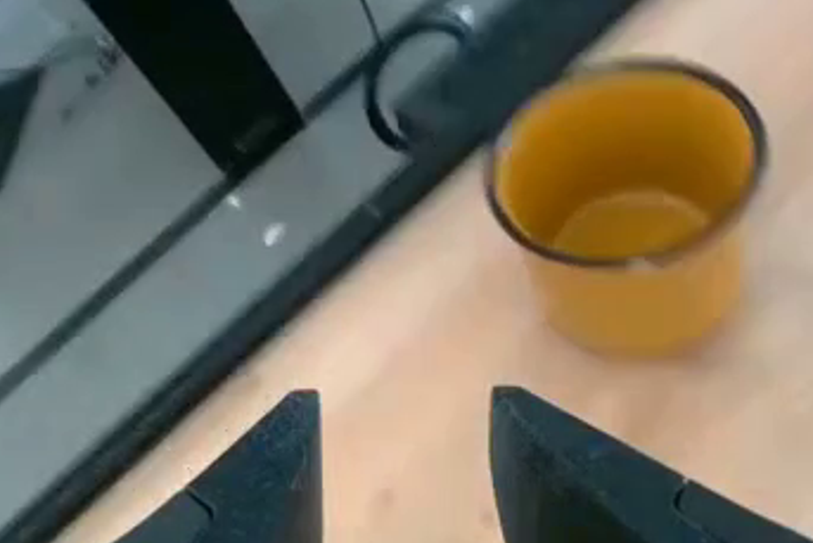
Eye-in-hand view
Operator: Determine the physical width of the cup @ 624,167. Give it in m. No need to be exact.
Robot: 0.10 m
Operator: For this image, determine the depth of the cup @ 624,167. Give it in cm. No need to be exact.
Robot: 39 cm
